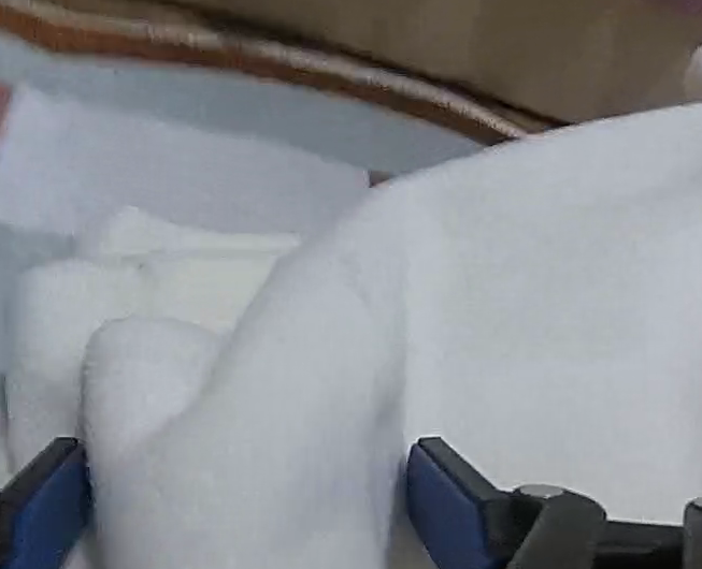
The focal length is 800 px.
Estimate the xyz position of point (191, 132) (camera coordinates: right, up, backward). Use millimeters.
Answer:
(-63, 61, -311)

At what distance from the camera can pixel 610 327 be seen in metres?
0.176

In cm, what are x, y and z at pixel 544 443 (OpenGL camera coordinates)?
(4.1, -3.3, -16.4)

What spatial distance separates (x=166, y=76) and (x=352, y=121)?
8.4 cm

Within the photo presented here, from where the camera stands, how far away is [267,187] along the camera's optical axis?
0.304 meters

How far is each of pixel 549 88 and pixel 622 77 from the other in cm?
4.1

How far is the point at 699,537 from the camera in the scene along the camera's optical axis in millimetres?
88

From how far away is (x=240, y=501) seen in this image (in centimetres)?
12.9

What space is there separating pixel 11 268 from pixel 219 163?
0.096m

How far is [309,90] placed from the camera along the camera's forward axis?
1.164 feet

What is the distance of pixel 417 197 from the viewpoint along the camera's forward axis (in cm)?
17.7

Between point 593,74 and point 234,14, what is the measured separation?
0.606 ft

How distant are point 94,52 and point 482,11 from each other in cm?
18.2

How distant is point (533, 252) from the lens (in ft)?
0.579

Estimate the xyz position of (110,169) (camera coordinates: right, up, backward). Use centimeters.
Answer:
(-8.7, 4.3, -28.2)

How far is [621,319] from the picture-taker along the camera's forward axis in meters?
0.177

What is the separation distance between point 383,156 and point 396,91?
0.055 metres

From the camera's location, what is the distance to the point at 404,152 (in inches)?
13.70
